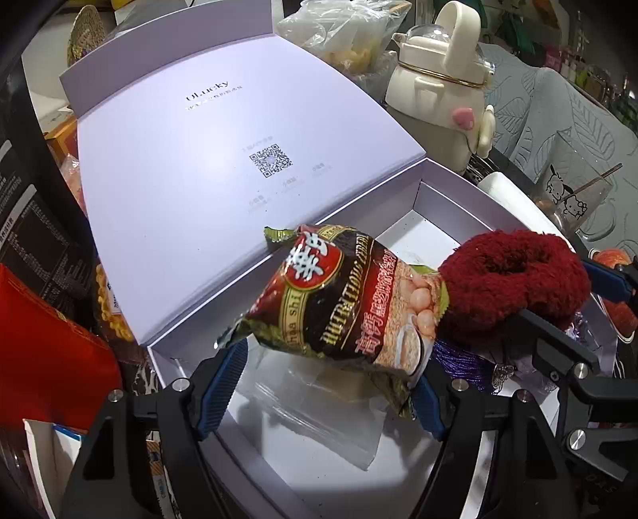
Work out how far the surface at [249, 317] is from the surface at [388, 204]. (in centimetres) Answer in JSON.
Answer:
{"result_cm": 13.1}
Depth estimate for the surface at [388, 204], please. (in centimetres) Answer in JSON.
Answer:
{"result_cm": 16.4}
please estimate depth for the surface at [272, 367]
(in centimetres) Answer in JSON.
Answer:
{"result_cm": 13.7}
What's the camera's distance to the surface at [249, 317] (centimetres)? Answer in JSON.
Answer:
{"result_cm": 7.2}
